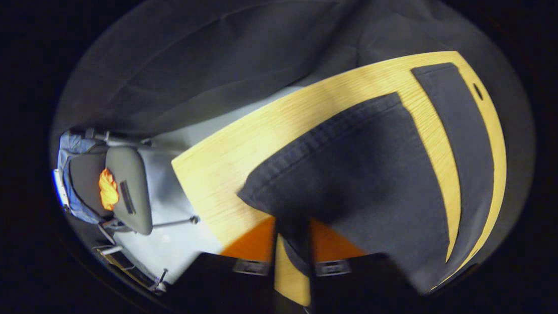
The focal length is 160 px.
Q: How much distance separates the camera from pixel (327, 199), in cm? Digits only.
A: 14.4
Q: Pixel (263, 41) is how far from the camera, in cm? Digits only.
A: 44.0
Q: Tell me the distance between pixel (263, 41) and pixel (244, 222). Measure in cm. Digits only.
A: 62.4
